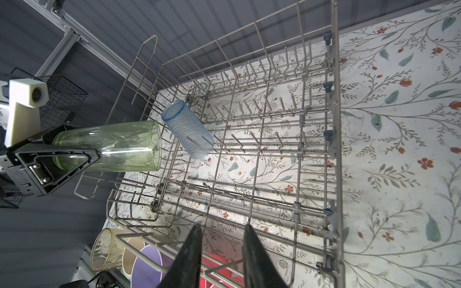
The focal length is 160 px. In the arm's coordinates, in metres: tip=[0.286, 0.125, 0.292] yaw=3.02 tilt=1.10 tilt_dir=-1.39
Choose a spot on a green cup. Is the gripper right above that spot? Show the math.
Green cup: pixel (127, 144)
Going straight down, the gripper lands at: (296, 240)
Offset right in the image ≈ -0.169 m
Offset up in the image ≈ 0.115 m
Image right, in the arm's axes = (cos(yaw), sin(yaw)) = (cos(3.02), sin(3.02)) = (-0.993, 0.121)
Image up, in the arm's axes = (-sin(yaw), cos(yaw)) = (-0.121, -0.993)
Move = offset right · image right + offset up · image up = -0.169 · (-0.993, 0.121) + 0.115 · (-0.121, -0.993) = (0.154, -0.135) m
New position = tip + move = (0.286, 0.125) + (0.154, -0.135) = (0.440, -0.010) m
Length of the move = √(0.154² + (-0.135)²) = 0.205 m
Lined up (within 0.02 m)? 0.205 ≥ 0.02, so no
